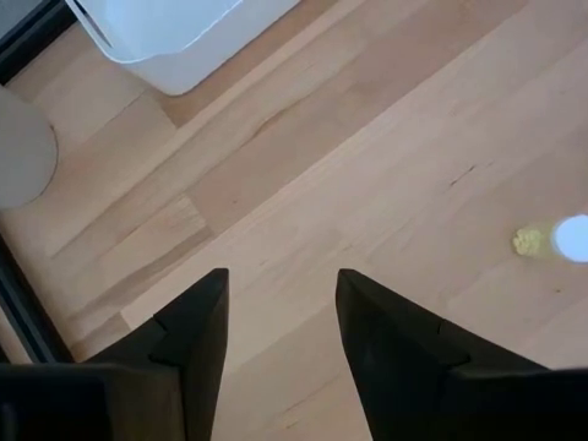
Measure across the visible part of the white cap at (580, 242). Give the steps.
Real size ≈ 2.7 cm
Edge pixels: (580, 214), (580, 262)
Size in pixels = 262 - 214 = 48 px
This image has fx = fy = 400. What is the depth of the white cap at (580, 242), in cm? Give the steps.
Distance from the camera = focal length · real size / size in pixels = 400 · 2.7 / 48 = 22.5 cm
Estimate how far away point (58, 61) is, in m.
0.362
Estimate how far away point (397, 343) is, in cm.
6.9
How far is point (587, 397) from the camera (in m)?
0.035
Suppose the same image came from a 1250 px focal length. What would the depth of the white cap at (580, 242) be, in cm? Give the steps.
Distance from the camera = focal length · real size / size in pixels = 1250 · 2.7 / 48 = 70.3 cm
